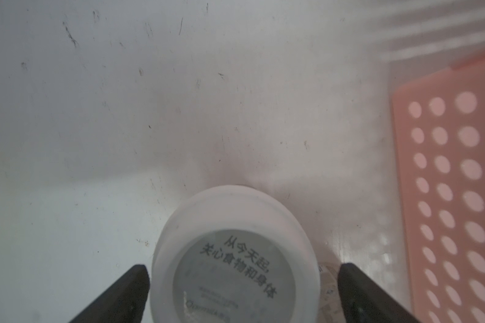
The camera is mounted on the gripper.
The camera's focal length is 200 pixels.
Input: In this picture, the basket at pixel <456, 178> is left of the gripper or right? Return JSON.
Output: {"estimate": "right"}
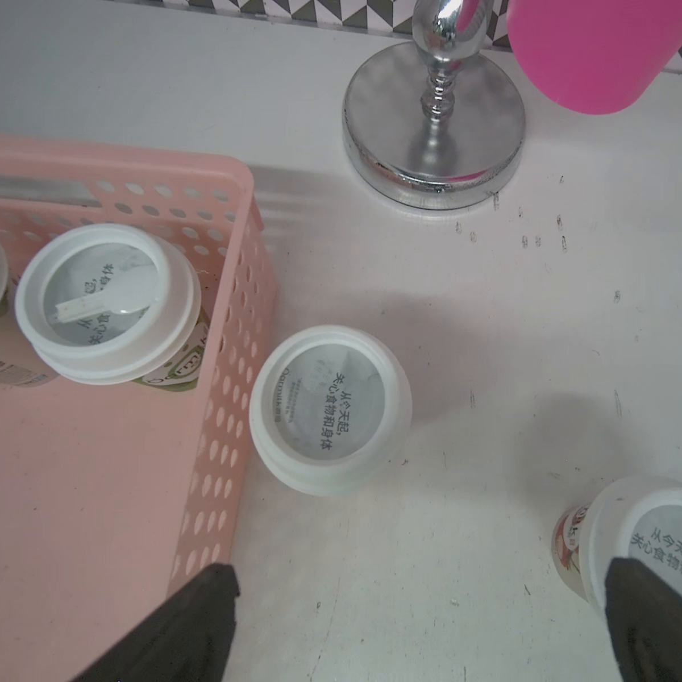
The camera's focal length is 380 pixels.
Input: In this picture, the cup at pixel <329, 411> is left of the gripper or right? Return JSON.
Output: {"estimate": "left"}
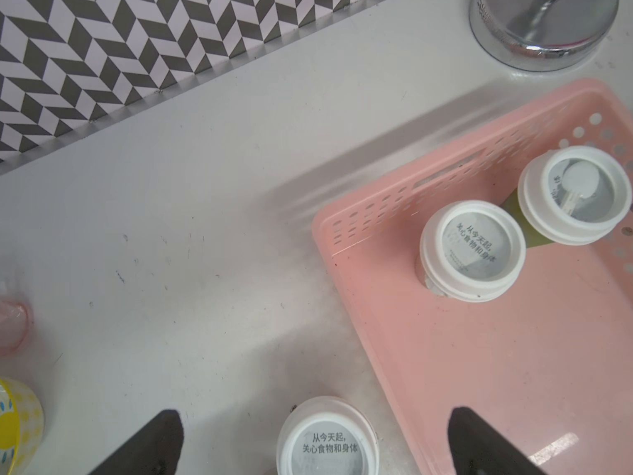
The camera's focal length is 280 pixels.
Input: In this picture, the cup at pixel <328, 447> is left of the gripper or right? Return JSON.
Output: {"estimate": "right"}
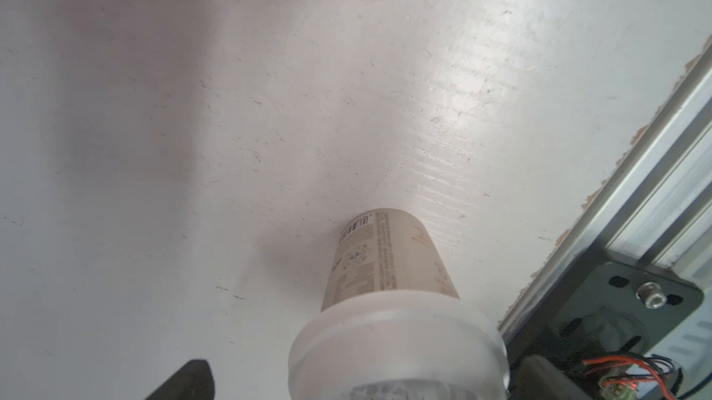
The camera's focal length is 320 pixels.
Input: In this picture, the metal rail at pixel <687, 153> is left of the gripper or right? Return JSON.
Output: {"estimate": "right"}
